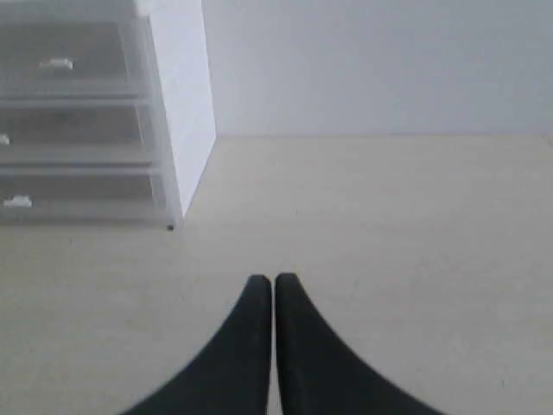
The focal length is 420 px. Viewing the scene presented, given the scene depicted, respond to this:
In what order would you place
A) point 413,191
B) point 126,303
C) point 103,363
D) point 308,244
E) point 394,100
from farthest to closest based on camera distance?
point 394,100
point 413,191
point 308,244
point 126,303
point 103,363

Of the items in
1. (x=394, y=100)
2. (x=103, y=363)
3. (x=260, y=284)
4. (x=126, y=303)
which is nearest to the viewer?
(x=260, y=284)

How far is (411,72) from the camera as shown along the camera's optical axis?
0.634 m

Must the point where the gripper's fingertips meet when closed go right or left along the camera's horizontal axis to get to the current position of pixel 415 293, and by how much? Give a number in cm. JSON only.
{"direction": "right", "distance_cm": 12.6}

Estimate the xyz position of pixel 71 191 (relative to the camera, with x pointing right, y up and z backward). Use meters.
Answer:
(-0.229, -0.002, -0.482)

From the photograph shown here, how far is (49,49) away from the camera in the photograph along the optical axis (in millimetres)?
404

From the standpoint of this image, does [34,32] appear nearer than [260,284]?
No

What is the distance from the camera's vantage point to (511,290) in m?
0.382

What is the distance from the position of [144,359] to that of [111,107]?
24.4 centimetres

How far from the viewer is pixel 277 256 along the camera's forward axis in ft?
1.425

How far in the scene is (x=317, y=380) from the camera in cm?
6.8

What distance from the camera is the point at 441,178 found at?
22.23 inches

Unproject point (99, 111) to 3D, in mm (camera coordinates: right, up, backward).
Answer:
(-178, 79, -436)

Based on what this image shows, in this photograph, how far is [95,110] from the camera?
43.5 centimetres

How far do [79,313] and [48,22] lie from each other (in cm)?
25.8

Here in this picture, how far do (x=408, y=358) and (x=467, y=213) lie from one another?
0.230 m

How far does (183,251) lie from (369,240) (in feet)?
0.644

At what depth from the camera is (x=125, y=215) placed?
1.620 feet

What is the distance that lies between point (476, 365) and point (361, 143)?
407 millimetres

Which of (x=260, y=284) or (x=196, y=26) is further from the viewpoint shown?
(x=196, y=26)

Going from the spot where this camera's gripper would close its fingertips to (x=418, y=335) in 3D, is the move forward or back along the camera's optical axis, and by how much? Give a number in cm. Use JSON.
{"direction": "forward", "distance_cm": 22.2}

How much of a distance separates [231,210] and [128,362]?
220mm

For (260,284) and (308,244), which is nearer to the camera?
(260,284)

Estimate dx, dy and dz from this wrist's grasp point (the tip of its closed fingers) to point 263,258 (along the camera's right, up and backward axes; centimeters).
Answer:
(-1.2, -3.9, -31.2)

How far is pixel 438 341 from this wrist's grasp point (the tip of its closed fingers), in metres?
0.266

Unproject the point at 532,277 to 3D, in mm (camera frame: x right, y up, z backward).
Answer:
(237, -80, -396)

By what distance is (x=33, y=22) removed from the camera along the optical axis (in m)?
0.382
